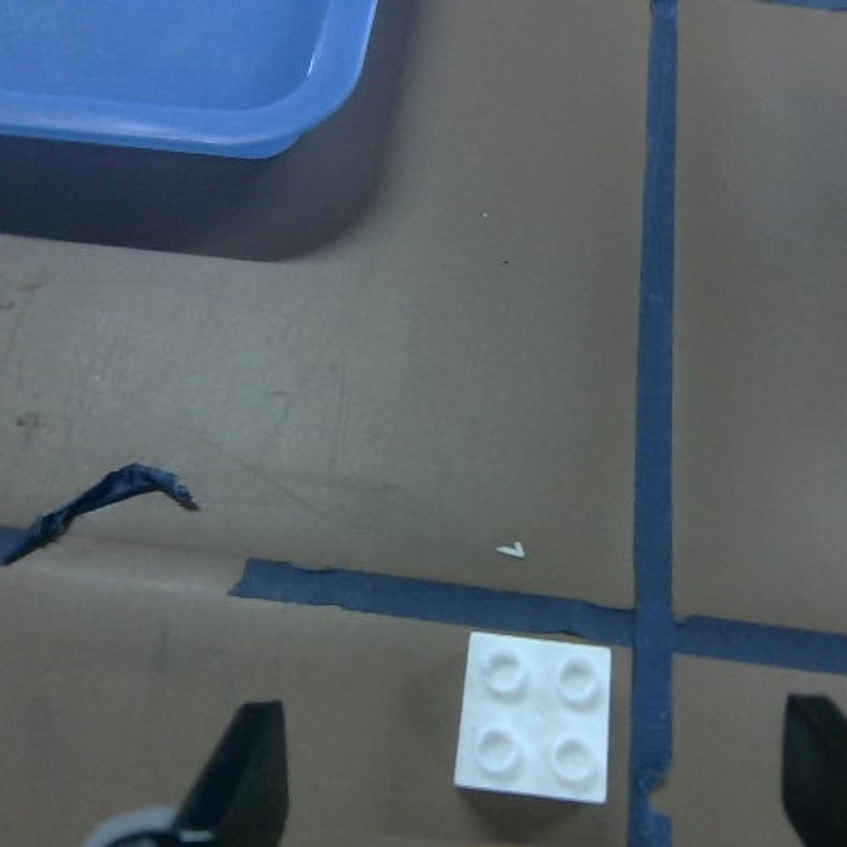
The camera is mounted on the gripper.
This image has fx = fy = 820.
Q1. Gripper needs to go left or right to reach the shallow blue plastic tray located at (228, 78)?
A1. Left.

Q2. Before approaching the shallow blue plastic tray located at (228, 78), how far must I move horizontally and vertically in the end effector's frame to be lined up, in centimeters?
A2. 9.5cm left and 16.1cm up.

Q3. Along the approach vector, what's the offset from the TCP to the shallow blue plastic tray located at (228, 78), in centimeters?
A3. 13.8cm.

